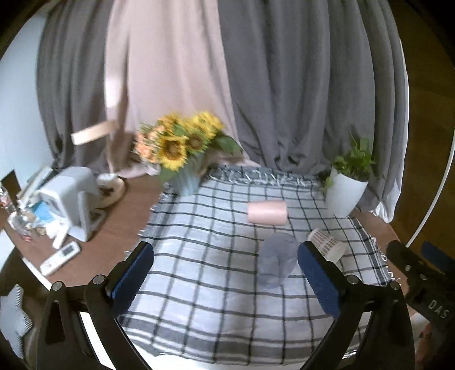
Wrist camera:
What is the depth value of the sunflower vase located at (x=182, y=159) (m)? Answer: ~0.424 metres
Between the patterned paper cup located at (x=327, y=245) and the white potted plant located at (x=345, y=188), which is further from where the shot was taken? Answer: the white potted plant
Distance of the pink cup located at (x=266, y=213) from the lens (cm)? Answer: ~45.5 centimetres
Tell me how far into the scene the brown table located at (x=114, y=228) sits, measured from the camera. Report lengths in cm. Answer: ~45.0 centimetres
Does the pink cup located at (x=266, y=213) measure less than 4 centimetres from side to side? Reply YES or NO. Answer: NO
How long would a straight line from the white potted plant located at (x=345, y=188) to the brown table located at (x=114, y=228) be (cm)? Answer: ~72.1 centimetres
